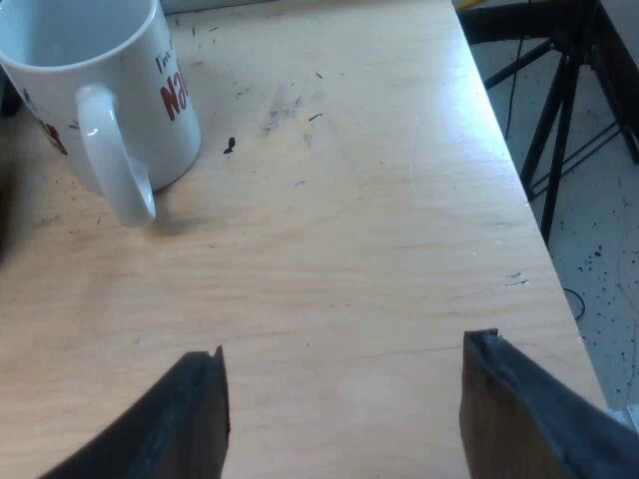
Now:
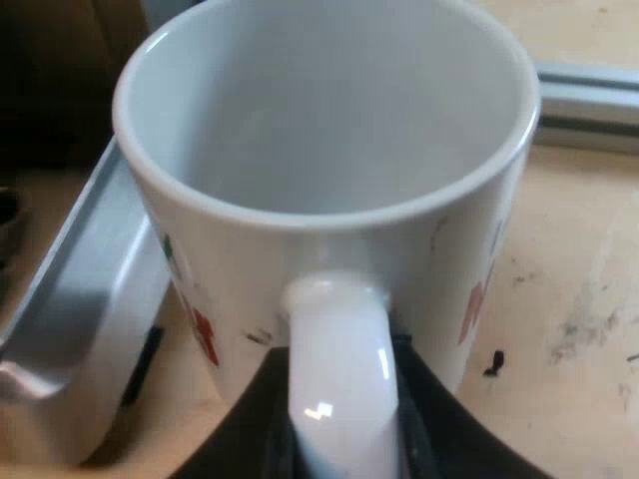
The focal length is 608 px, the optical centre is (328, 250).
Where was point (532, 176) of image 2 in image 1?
[241, 26]
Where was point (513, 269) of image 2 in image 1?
[235, 88]
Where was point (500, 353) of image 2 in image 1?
[232, 138]
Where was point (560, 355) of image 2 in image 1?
[268, 129]
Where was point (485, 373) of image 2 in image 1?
[225, 152]
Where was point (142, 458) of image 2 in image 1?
[9, 259]
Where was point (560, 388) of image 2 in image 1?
[270, 147]
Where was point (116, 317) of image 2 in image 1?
out of view
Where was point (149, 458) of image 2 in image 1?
[14, 257]
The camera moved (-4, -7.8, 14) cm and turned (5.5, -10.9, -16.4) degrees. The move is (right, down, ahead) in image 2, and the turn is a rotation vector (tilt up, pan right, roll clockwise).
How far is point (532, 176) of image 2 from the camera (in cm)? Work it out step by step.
Same point in image 1: (241, 26)
Lens distortion: small
With the camera's turn undone = (241, 26) rotated by (-5.5, 10.9, 16.4) degrees = (413, 91)
Shift in x = 413 - 532 = -119 px
Pixels from centre = 413 - 328 = 85 px
Depth = (focal length · move right - pixels from centre · move ahead) / shift = (608 · (-4) - 85 · 14) / (-119) = (-2432 - 1190) / (-119) = -3622 / (-119) = 30.4 cm
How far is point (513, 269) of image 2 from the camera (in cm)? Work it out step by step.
Same point in image 1: (235, 88)
Lens distortion: small
With the camera's turn undone = (235, 88) rotated by (-5.5, 10.9, 16.4) degrees = (391, 146)
Shift in y = 146 - 269 = -123 px
Pixels from centre = 146 - 250 = -104 px
Depth = (focal length · move down - pixels from centre · move ahead) / shift = (608 · (-7.8) - (-104) · 14) / (-123) = (-4742.4 - (-1456)) / (-123) = -3286.4 / (-123) = 26.7 cm
